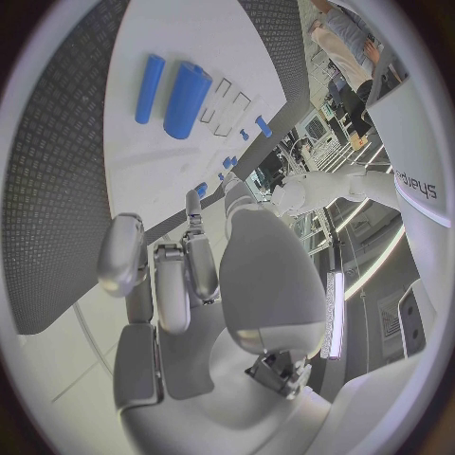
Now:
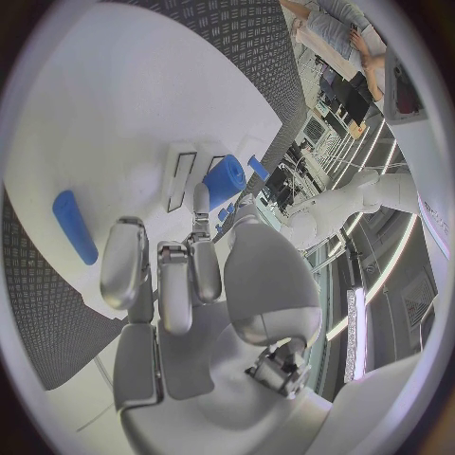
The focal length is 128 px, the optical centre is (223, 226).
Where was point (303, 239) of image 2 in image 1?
[293, 203]
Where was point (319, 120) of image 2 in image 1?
[323, 122]
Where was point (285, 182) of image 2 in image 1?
[280, 170]
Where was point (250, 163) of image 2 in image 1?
[258, 122]
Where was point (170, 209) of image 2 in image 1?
[200, 117]
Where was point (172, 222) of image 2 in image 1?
[193, 138]
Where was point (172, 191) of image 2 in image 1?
[207, 102]
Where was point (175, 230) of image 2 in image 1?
[192, 151]
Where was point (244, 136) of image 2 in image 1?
[256, 94]
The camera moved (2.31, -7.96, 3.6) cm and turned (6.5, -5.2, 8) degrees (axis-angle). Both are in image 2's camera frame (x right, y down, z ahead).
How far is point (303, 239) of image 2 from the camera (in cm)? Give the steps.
Same point in image 1: (293, 203)
Lens distortion: too large to triangulate
Estimated depth: about 30.3 cm
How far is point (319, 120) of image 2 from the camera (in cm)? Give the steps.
Same point in image 1: (323, 122)
Lens distortion: too large to triangulate
Estimated depth: about 137.0 cm
